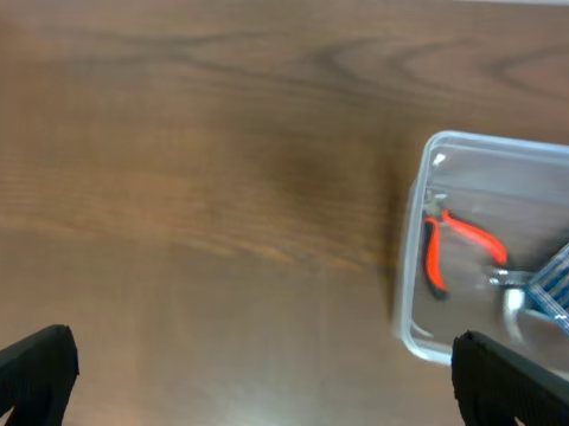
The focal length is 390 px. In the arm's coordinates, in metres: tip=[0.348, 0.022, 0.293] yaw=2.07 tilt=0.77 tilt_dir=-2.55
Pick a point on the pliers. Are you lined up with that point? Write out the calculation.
Pliers: pixel (438, 217)
Going straight down, the gripper lands at: (288, 338)
Offset right in the picture ≈ 0.154 m
Offset up in the picture ≈ 0.121 m
Picture right, in the arm's axes = (cos(yaw), sin(yaw)) = (cos(2.07), sin(2.07)) = (-0.479, 0.878)
Picture up, in the arm's axes = (-sin(yaw), cos(yaw)) = (-0.878, -0.479)
Move = offset right · picture right + offset up · picture up = 0.154 · (-0.479, 0.878) + 0.121 · (-0.878, -0.479) = (-0.180, 0.077) m
Target = tip + move = (0.348, 0.022) + (-0.180, 0.077) = (0.168, 0.099) m
Length of the move = √((-0.180)² + 0.077²) = 0.196 m
Lined up (within 0.02 m)? 0.196 ≥ 0.02, so no
